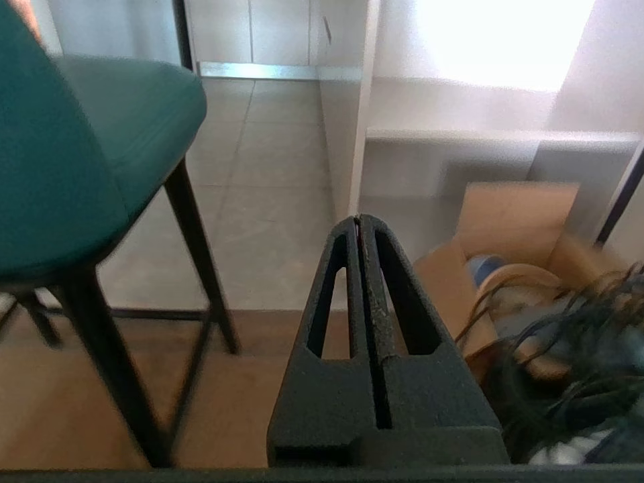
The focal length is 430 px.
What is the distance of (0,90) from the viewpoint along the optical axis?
10.07 inches

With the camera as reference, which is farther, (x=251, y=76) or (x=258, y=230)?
(x=251, y=76)

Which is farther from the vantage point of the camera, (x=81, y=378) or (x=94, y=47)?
(x=94, y=47)

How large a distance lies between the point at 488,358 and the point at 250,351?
50.3cm

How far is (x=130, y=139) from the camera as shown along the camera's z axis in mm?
421

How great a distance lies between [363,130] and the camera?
789 millimetres

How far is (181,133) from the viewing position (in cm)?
50.6

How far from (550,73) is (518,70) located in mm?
83

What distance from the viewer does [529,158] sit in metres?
1.228

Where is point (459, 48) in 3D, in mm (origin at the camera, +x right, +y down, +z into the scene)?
(332, -463, 1023)

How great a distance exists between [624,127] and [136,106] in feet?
3.005

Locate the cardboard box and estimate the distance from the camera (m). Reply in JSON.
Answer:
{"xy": [494, 235], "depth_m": 0.947}

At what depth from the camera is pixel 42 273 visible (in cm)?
33.8

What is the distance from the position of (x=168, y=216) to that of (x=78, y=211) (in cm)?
105.2

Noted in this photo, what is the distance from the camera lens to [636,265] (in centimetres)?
85.8

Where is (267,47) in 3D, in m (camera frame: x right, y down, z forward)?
(-0.306, -1.094, 2.422)

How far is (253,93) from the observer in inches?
91.21
